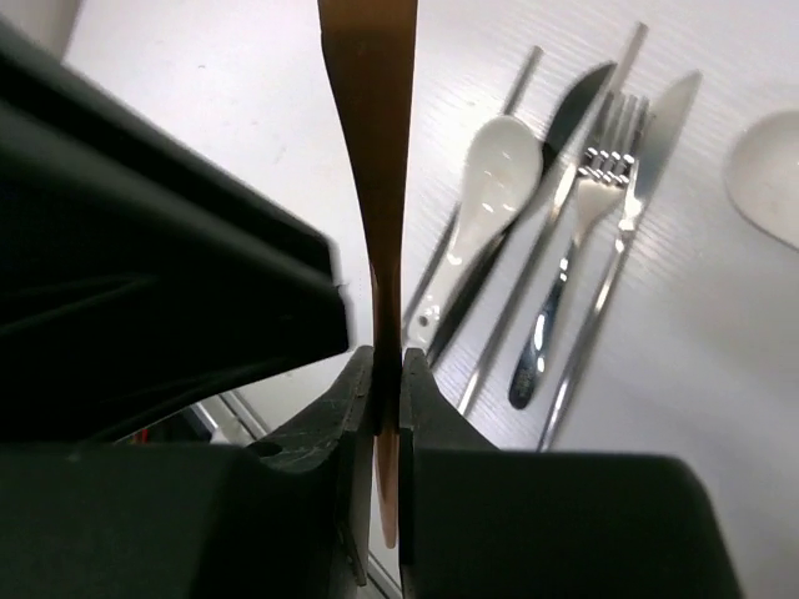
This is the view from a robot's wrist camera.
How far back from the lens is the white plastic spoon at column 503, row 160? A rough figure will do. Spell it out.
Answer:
twenty-five centimetres
